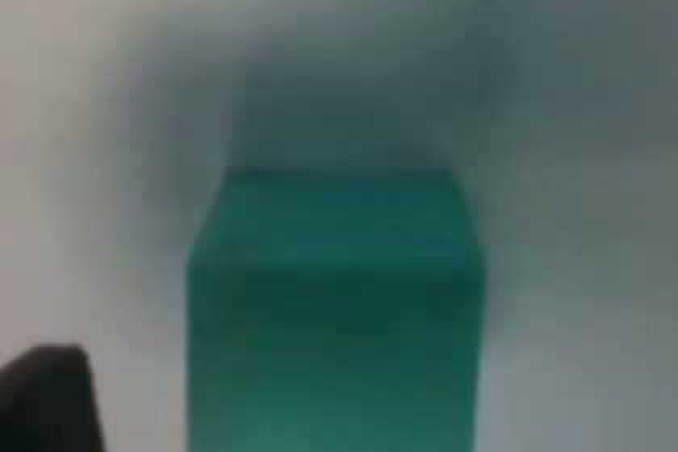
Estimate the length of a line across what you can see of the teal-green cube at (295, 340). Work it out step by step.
Real size ≈ 4.0 cm
Edges: (189, 340), (480, 340)
Apparent size = 480 − 189 = 291 px
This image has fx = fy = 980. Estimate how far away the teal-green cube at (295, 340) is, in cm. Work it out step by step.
Depth = focal length × real size ÷ apparent size = 980 × 4.0 ÷ 291 = 13.5 cm
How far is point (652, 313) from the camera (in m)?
0.186
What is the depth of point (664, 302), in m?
0.185
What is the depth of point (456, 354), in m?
0.138
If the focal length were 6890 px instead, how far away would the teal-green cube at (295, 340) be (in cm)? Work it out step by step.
Depth = focal length × real size ÷ apparent size = 6890 × 4.0 ÷ 291 = 94.7 cm
